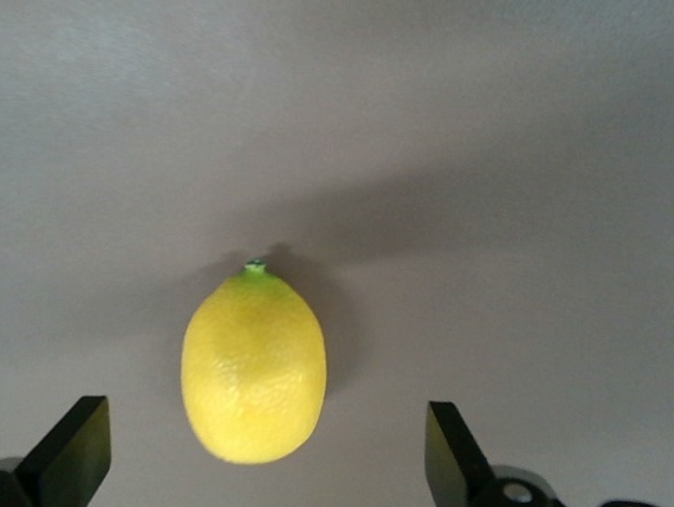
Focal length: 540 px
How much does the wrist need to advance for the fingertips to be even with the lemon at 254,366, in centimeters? Approximately 3.8 cm.
